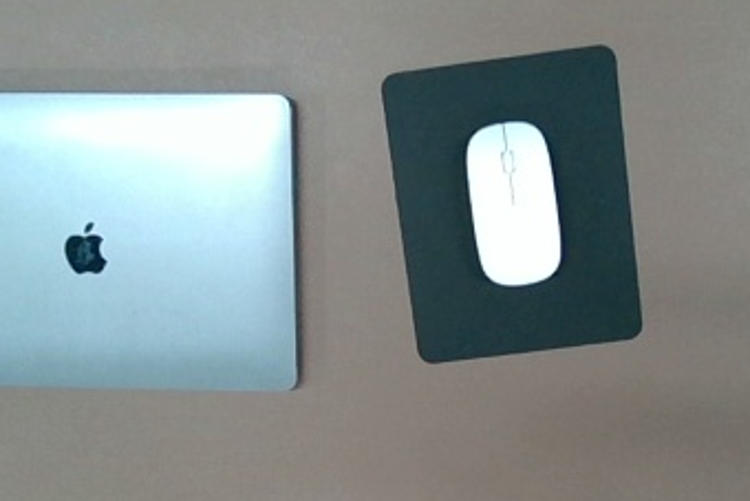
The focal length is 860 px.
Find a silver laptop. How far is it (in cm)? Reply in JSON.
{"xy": [76, 239], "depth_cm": 61.1}
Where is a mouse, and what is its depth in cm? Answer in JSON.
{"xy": [508, 153], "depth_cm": 58.0}
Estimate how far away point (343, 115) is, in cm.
60.1
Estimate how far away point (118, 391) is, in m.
0.633
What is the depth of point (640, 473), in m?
0.640
